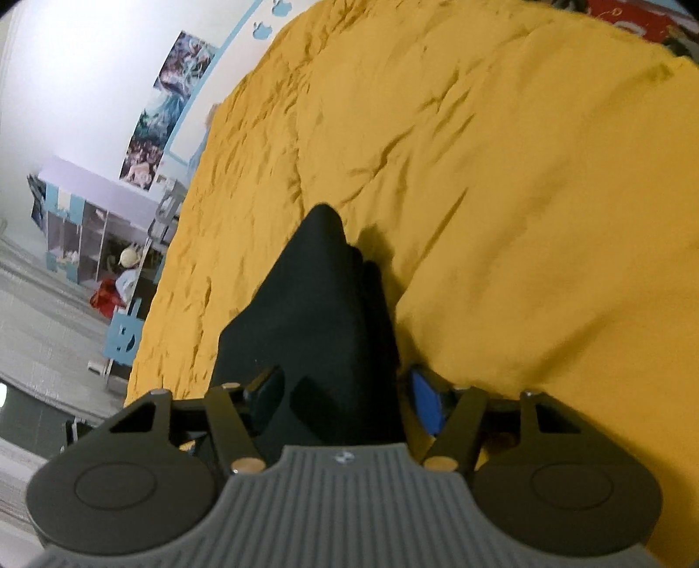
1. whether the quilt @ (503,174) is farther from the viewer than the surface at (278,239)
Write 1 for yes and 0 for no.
0
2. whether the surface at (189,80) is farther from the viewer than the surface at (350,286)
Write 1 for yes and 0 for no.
1
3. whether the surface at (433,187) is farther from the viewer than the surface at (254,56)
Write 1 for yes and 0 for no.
0
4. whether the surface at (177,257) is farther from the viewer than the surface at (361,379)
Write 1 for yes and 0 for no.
1
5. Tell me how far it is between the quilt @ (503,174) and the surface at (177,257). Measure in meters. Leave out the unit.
1.335
